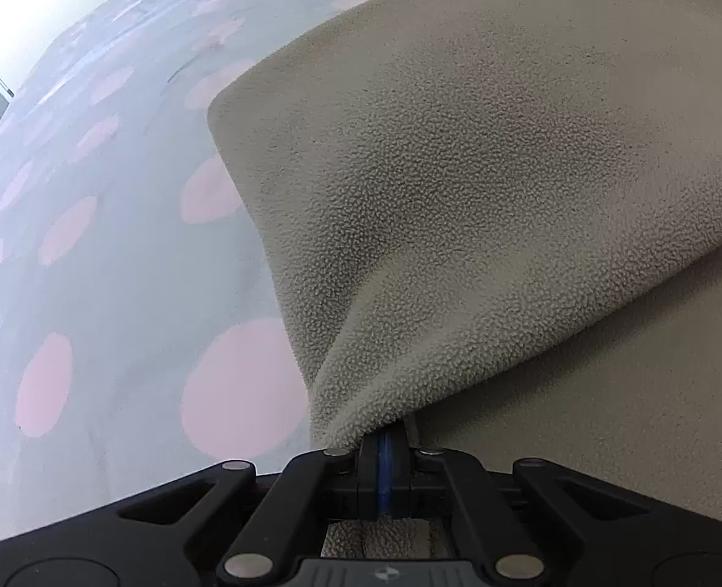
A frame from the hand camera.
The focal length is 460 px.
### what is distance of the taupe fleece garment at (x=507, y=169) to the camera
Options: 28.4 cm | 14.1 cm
14.1 cm

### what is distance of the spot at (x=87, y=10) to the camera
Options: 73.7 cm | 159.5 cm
159.5 cm

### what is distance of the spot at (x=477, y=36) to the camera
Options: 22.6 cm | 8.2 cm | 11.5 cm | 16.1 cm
16.1 cm

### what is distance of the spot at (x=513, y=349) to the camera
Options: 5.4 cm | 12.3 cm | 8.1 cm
12.3 cm

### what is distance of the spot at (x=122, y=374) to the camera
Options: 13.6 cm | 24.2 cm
24.2 cm

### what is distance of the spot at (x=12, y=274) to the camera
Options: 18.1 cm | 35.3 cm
35.3 cm

